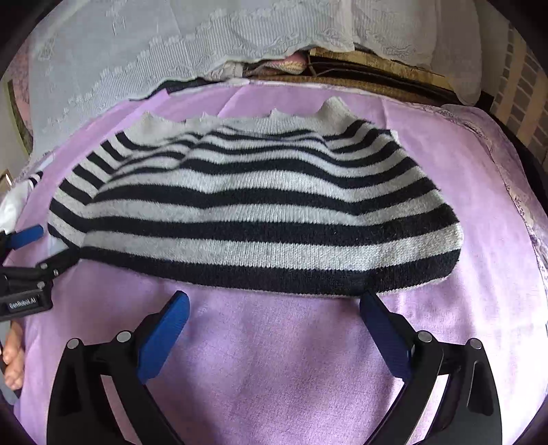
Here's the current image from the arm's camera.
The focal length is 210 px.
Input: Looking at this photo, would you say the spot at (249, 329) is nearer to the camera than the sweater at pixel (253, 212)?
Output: yep
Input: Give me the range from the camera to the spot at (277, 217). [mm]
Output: 129
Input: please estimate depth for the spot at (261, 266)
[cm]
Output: 11.2
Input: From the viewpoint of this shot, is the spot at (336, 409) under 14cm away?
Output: yep
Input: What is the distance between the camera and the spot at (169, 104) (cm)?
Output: 36.2
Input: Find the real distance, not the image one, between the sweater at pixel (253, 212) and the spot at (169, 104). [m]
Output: 0.423
